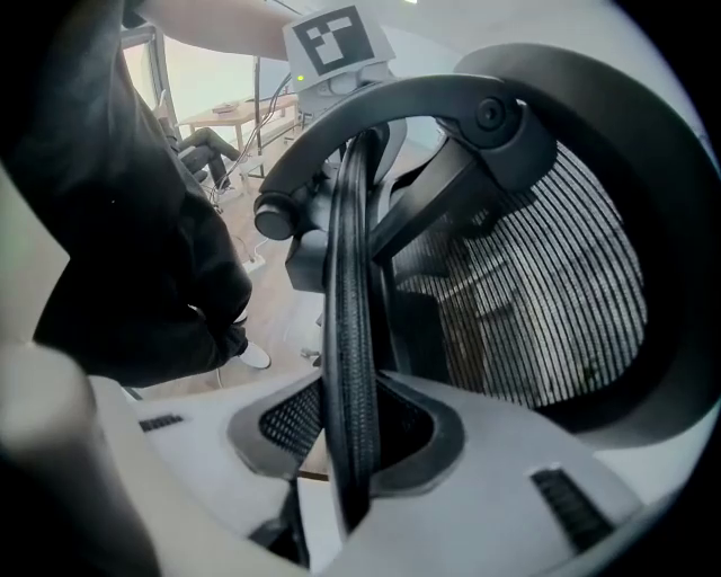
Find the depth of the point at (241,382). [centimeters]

Looks like 78 cm.

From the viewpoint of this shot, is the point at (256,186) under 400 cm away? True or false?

true

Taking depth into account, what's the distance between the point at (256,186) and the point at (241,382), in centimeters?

Looks like 193 cm.

